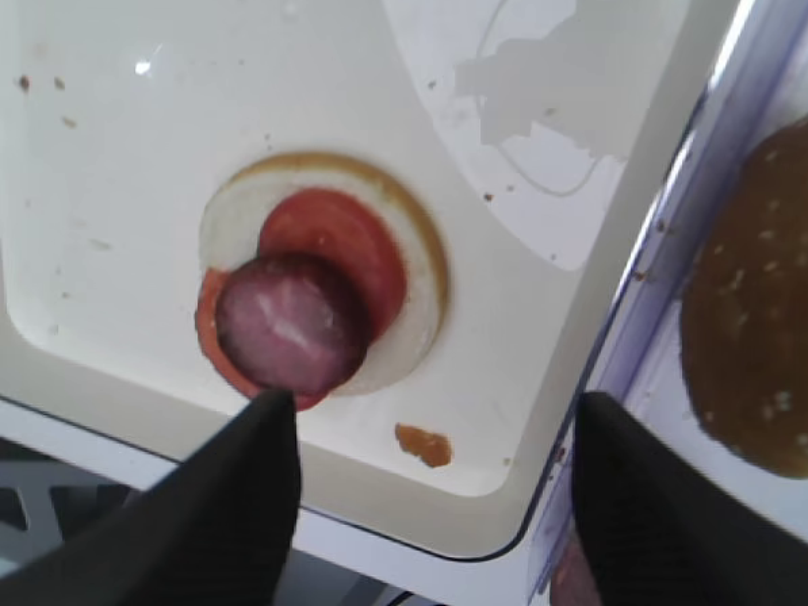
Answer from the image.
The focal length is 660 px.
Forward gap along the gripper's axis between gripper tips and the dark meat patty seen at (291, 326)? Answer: 9.0 cm
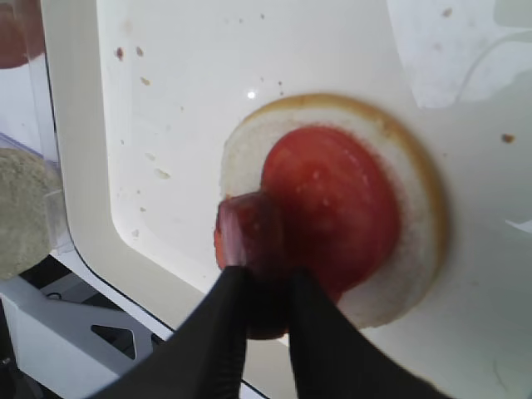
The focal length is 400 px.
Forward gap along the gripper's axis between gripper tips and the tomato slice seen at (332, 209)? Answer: 2.3 cm
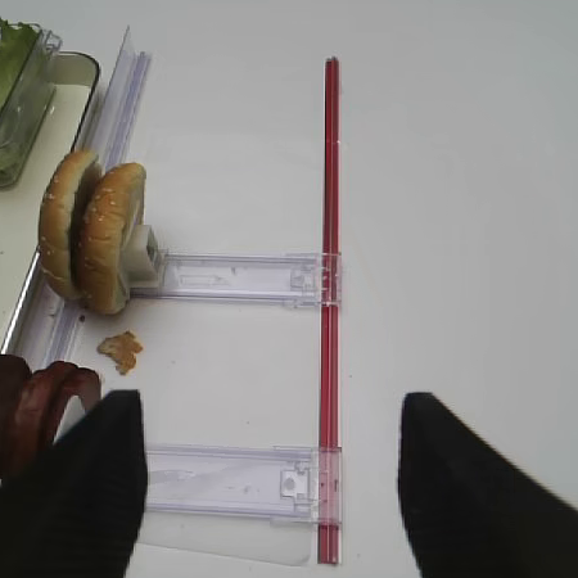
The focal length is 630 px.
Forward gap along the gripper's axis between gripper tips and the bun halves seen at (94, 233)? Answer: 22.1 cm
